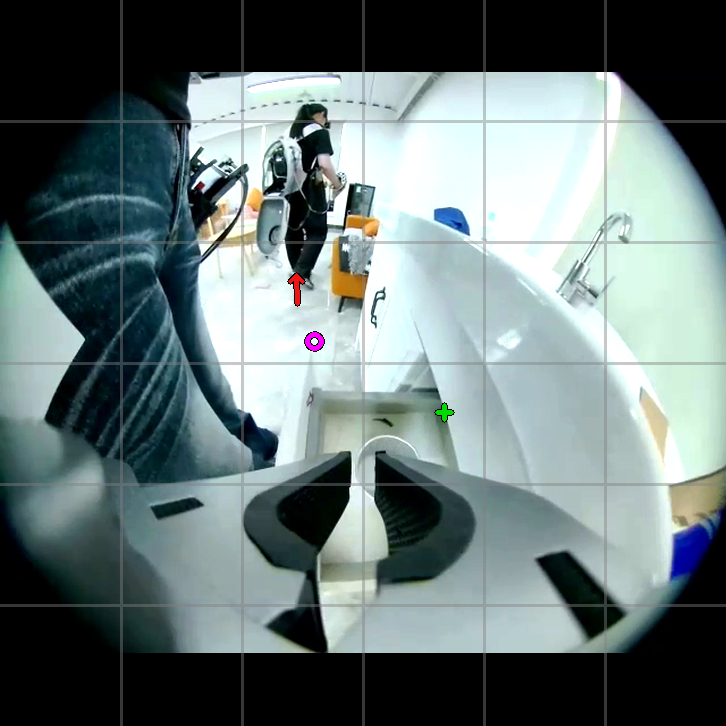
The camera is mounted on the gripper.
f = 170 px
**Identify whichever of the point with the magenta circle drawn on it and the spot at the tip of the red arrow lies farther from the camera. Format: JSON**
{"value": "spot at the tip of the red arrow"}

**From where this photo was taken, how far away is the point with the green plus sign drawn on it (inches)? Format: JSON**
{"value_in": 11.6}

